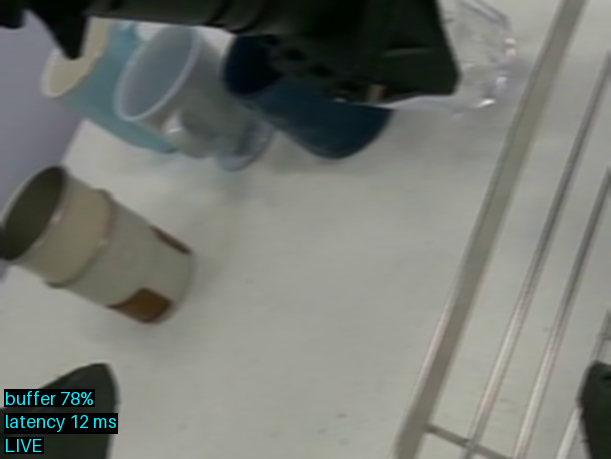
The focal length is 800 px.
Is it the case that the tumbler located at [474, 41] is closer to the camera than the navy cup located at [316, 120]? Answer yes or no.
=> yes
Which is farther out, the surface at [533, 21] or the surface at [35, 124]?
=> surface at [35, 124]
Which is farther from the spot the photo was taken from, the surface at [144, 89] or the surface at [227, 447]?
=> surface at [144, 89]
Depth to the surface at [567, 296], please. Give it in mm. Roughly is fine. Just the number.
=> 370
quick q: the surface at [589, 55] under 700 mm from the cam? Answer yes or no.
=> yes
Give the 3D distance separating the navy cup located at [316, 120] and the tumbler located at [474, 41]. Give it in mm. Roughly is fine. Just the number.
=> 124
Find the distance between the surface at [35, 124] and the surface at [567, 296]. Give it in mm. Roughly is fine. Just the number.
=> 661
